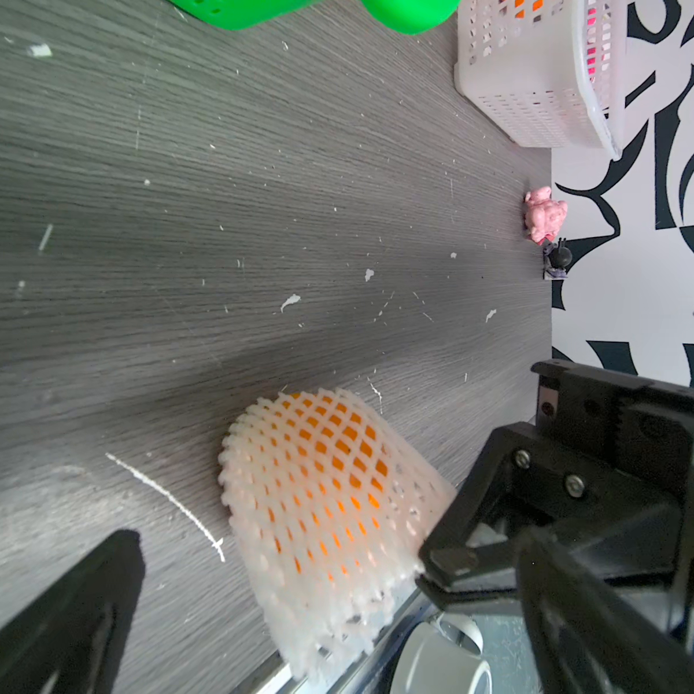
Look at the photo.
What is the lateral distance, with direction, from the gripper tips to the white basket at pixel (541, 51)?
right by 165 millimetres
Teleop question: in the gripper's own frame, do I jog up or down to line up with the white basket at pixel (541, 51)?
up
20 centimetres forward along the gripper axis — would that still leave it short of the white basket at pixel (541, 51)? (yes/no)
yes
